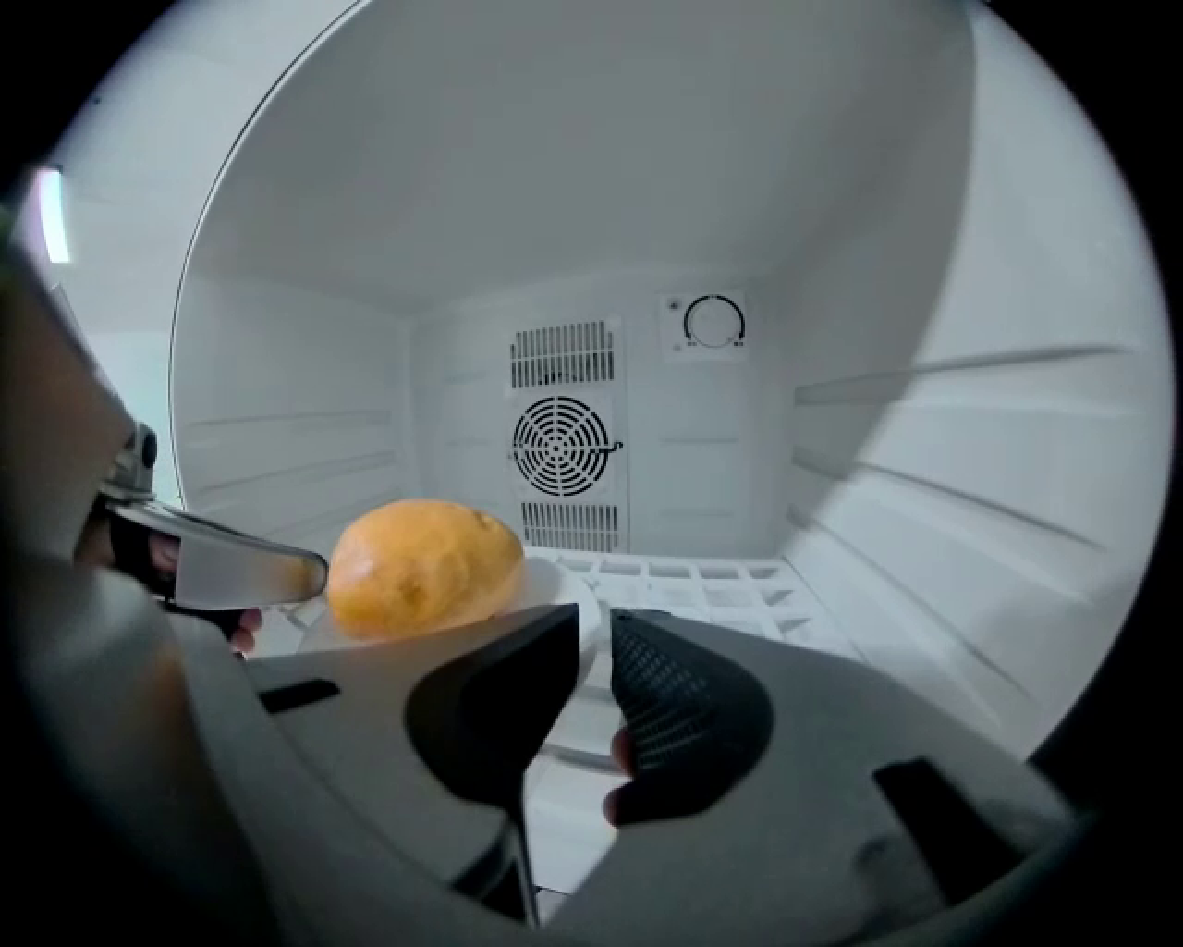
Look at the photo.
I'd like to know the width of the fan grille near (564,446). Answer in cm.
8.1 centimetres
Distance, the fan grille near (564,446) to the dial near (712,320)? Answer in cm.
14.7 centimetres
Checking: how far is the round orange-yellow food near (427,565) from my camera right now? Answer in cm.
9.3 centimetres
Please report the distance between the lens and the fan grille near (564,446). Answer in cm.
21.1 centimetres
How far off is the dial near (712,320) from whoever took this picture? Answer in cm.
18.3 centimetres
